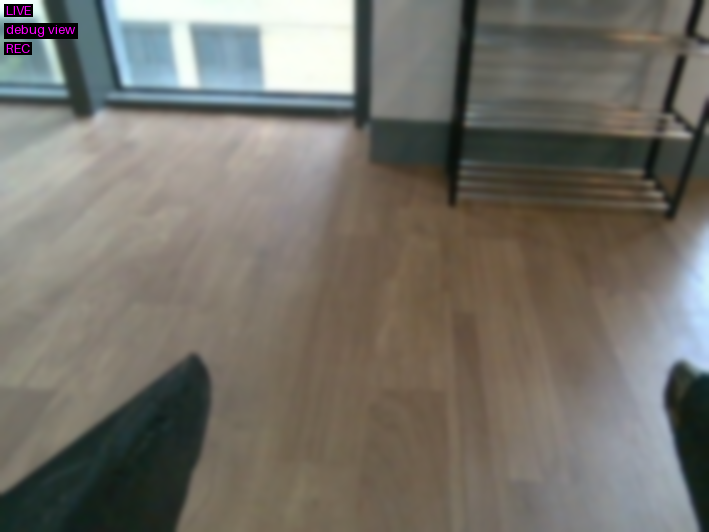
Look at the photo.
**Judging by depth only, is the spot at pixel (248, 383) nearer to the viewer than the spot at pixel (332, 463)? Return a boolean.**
False

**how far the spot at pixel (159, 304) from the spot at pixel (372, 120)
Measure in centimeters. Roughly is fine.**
69 centimetres

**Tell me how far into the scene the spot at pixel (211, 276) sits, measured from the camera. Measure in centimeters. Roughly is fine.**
100 centimetres

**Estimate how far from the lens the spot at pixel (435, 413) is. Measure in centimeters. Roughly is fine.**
73 centimetres

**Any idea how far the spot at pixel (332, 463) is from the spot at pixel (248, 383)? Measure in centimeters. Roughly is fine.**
18 centimetres

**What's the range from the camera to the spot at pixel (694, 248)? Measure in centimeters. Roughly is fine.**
103 centimetres

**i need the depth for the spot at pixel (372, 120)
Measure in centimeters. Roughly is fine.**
136 centimetres

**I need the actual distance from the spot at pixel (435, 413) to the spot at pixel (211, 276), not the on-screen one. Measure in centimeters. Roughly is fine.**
48 centimetres

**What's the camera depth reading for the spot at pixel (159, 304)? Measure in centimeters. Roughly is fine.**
94 centimetres

